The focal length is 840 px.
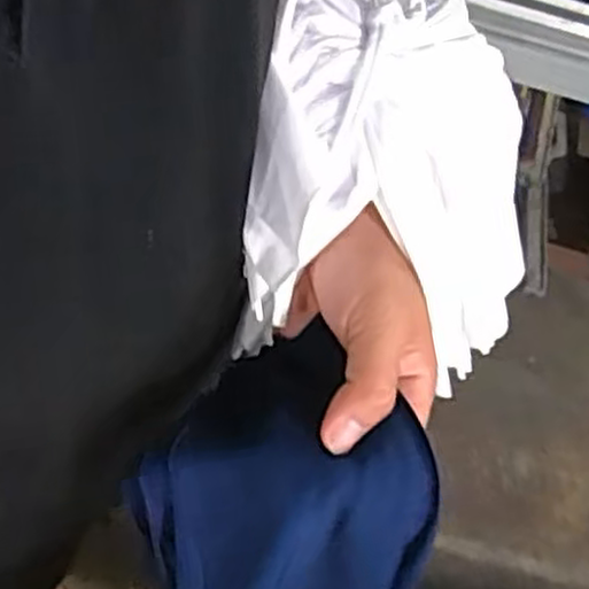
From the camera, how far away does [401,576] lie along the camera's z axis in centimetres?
37.1

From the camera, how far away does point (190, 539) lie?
1.210 feet

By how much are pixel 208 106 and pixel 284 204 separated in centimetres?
5.8

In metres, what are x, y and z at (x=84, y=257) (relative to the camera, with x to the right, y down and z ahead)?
(-0.077, -0.013, 0.309)

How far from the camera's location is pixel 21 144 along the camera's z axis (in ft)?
0.845

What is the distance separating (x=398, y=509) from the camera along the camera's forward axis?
0.355 m

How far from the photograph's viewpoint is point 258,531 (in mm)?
365

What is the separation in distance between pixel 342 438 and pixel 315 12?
183 mm

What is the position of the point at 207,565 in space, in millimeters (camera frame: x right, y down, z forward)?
(-39, 122, 379)

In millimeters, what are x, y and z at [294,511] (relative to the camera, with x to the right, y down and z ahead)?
(0, 92, 355)

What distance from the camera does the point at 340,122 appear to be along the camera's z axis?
0.365 m

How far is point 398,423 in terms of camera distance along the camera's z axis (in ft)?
1.206

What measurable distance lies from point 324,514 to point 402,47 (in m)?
0.201

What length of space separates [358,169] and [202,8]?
111 mm

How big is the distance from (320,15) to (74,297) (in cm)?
16.0

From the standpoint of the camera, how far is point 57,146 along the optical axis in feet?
0.877

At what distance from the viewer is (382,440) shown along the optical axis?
360 mm
